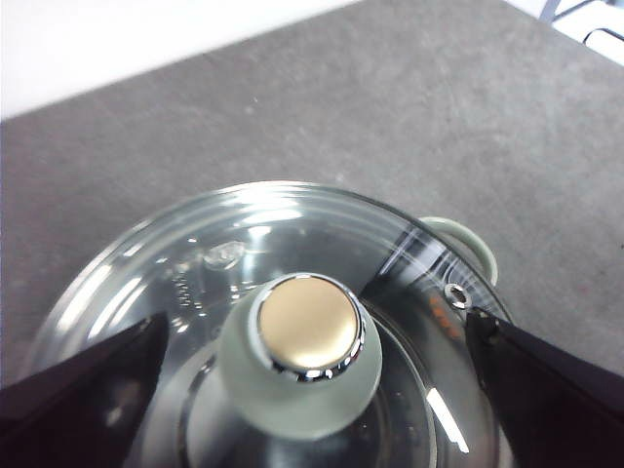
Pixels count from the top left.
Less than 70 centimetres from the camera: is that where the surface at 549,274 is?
Yep.
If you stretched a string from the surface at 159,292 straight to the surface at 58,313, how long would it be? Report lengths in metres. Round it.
0.05
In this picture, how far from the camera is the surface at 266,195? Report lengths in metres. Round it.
0.28
